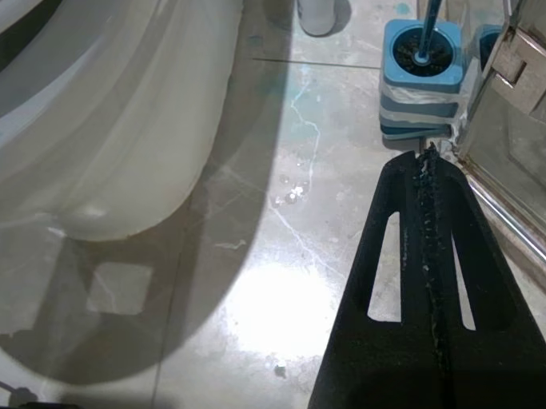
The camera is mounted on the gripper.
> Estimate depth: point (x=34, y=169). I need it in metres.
0.435
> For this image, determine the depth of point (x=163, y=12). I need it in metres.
0.497
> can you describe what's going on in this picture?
the camera looks down at a shiny, light grey floor with pale veins and a bright reflection on it. a big rounded white fixture is on the left, and a blue brush holder with a brush in it stands near the top right, next to a glass panel with metal fittings. a black gripper finger with two long cutouts reaches in from the bottom right.
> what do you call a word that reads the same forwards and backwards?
it's called a palindrome, like 'level'.
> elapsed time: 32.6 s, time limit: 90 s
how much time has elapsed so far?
32.6 seconds
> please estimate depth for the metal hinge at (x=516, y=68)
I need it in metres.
0.473
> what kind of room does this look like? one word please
bathroom
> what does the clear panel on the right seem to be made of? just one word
glass
